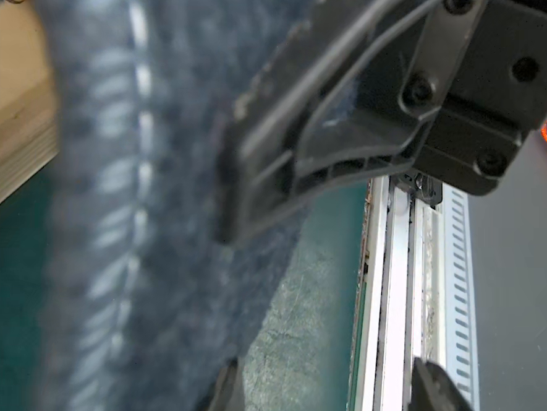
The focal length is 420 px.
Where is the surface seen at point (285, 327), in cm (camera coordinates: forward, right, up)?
(32.9, 1.2, -8.4)

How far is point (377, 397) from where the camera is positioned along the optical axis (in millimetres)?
340

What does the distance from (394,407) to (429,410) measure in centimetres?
29.3

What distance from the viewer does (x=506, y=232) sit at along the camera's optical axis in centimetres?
48.7

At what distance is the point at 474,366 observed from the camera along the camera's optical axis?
0.391 metres

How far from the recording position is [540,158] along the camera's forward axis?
1.939 ft

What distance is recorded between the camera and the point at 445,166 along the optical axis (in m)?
0.117

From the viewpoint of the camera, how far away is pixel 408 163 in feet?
0.371

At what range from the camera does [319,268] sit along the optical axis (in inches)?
14.15

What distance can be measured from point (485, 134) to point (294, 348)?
9.91 inches

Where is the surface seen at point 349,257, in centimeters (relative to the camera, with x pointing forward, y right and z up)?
(37.6, 7.0, -4.2)

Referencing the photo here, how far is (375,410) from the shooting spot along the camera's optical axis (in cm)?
33.5

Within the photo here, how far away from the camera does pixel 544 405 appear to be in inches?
16.27

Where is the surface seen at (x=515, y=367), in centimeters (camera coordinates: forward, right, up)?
(41.3, 24.7, -15.2)
